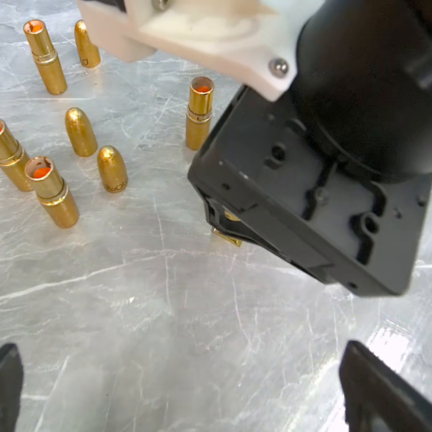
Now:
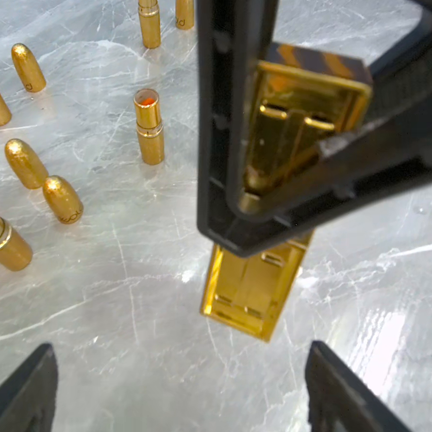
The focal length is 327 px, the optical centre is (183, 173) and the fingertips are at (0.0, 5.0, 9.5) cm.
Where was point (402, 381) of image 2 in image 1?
[414, 382]
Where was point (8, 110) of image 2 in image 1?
[65, 81]
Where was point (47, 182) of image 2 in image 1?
[103, 150]
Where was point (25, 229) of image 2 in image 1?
[74, 192]
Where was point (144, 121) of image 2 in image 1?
[197, 107]
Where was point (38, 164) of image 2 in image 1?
[91, 134]
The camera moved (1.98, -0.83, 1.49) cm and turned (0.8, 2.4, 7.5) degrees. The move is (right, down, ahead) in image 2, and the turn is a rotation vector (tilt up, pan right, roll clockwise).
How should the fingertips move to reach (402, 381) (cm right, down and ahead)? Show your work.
In image 1: (414, 382)
Lens distortion: small
With the camera's turn undone = (414, 382) rotated by (-0.8, -2.4, -7.5) degrees = (421, 352)
Disparity in y = 352 - 381 = -29 px
Pixels from centre = 352 - 173 = 179 px
Depth = (focal length * move down - pixels from centre * move ahead) / disparity = (327 * (-0.83) - 179 * 1.49) / (-29) = (-271.41 - 266.71) / (-29) = -538.12 / (-29) = 18.6 cm
Right of the camera: about 12.5 cm
Down from the camera: about 11.1 cm
From the fingertips = (right, down, depth) - fingertips = (12.5, 11.1, 18.6) - (0.0, 5.0, 9.5) = (12.5, 6.1, 9.1) cm
Is that point where the fingertips would close? no
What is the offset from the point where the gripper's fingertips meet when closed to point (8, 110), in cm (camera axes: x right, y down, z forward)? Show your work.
In image 1: (65, 81)
Lens distortion: small
With the camera's turn undone = (65, 81) rotated by (-0.8, -2.4, -7.5) degrees = (39, 102)
Disparity in x = 39 - 8 = 31 px
Pixels from centre = 39 - 183 = -144 px
Depth = (focal length * move right - pixels from centre * move ahead) / disparity = (327 * 1.98 - (-144) * 1.49) / 31 = (647.46 - (-214.56)) / 31 = 862.02 / 31 = 27.8 cm
Right of the camera: about -14.9 cm
Down from the camera: about -5.0 cm
From the fingertips = (right, down, depth) - fingertips = (-14.9, -5.0, 27.8) - (0.0, 5.0, 9.5) = (-14.9, -10.0, 18.3) cm
Is that point where the fingertips would close? no
